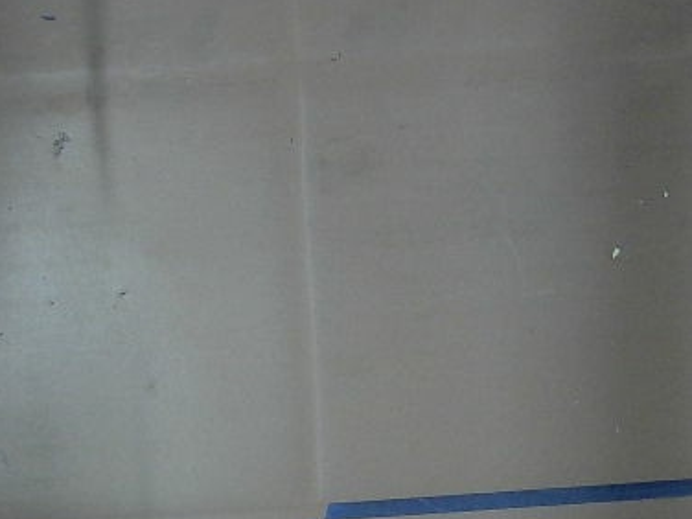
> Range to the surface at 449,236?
Around 45 cm.
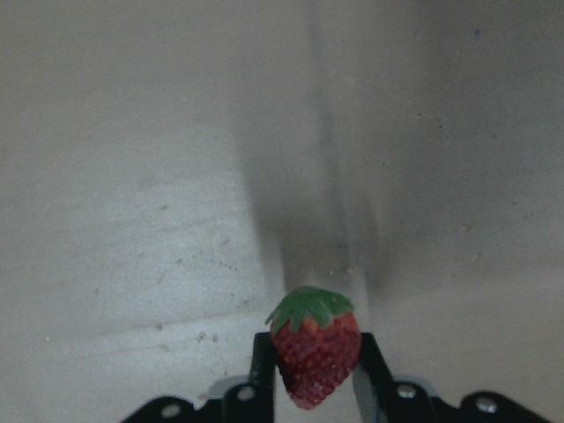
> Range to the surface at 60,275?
Around 18 cm.
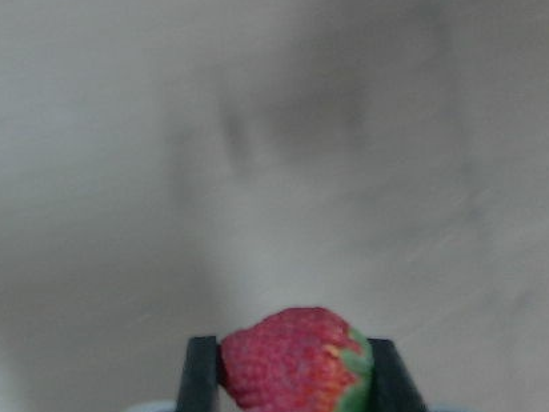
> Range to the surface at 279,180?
Around 21 cm.
